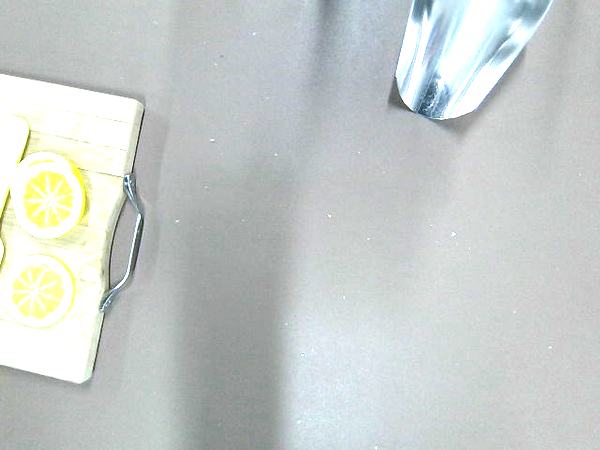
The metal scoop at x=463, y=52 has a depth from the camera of 33 centimetres.
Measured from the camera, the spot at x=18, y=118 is 35 centimetres away.
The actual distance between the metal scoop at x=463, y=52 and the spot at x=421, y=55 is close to 3 centimetres.
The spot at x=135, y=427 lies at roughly 37 centimetres from the camera.
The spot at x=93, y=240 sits 36 centimetres from the camera.
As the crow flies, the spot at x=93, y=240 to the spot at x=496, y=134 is 34 centimetres.
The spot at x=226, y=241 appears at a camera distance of 37 centimetres.
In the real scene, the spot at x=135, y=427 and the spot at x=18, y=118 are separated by 28 centimetres, point to point.
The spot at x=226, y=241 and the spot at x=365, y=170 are 13 centimetres apart.
